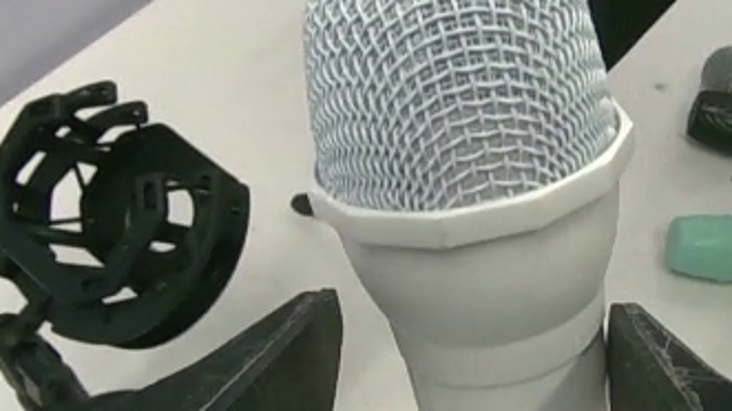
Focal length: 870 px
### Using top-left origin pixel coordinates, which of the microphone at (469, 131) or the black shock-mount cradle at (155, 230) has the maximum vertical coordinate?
the black shock-mount cradle

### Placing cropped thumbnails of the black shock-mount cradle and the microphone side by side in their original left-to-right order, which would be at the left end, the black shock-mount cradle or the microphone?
the black shock-mount cradle

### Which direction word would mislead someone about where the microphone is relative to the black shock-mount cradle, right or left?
left

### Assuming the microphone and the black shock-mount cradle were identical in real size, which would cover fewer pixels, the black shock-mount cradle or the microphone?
the black shock-mount cradle

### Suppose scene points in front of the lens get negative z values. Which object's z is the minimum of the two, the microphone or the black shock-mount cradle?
the black shock-mount cradle

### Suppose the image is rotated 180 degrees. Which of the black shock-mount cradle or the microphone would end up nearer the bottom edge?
the microphone

